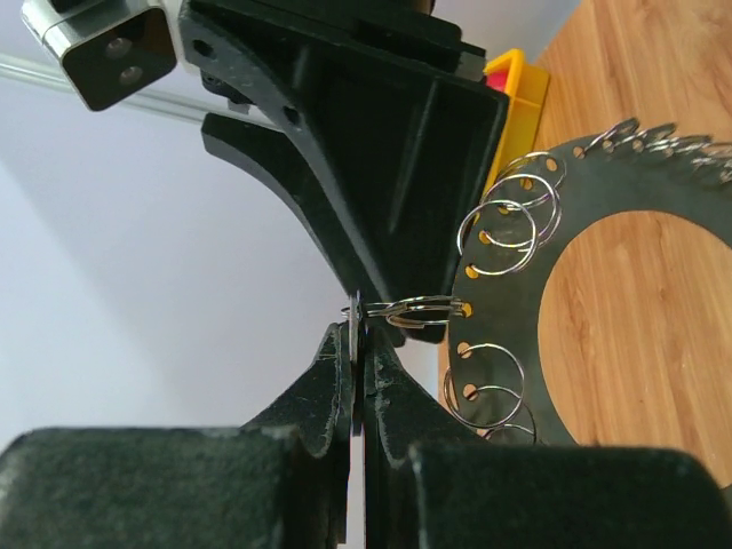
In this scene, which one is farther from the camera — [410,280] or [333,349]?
[410,280]

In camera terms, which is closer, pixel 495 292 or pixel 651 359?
pixel 495 292

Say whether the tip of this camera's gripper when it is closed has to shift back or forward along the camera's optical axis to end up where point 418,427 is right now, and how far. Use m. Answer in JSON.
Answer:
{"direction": "back", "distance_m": 0.073}

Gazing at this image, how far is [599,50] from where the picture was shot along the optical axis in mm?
565

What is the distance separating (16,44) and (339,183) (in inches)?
36.75

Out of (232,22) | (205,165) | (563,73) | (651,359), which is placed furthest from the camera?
(205,165)

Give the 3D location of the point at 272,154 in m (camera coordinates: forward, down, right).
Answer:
(0.199, -0.048, -0.038)

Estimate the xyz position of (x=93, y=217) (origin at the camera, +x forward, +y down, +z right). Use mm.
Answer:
(777, -90, -432)

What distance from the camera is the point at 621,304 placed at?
46.1cm

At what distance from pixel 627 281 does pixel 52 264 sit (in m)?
0.763

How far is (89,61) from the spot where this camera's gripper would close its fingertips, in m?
0.128

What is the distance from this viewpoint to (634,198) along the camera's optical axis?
0.142m

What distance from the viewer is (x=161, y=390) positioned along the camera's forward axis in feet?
2.322

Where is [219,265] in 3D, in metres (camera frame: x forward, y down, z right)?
(0.809, -0.014, -0.241)

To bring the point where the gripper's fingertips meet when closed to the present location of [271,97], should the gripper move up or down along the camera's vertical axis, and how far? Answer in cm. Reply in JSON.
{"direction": "up", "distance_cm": 7.2}

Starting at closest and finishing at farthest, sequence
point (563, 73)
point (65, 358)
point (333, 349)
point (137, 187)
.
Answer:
1. point (333, 349)
2. point (563, 73)
3. point (65, 358)
4. point (137, 187)

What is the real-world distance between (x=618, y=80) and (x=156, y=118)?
74.1 centimetres

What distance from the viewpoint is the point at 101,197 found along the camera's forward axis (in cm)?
79.4

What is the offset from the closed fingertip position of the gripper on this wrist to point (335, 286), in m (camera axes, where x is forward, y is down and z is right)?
(0.708, 0.002, -0.051)

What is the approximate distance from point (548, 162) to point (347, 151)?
0.196 feet

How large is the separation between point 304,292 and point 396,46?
0.700m

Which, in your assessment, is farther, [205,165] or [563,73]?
[205,165]

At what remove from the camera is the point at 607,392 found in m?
0.457

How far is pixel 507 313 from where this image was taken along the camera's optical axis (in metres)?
0.135

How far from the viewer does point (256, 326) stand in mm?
788

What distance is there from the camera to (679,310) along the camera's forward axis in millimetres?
401

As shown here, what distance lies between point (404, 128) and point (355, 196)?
0.026 metres
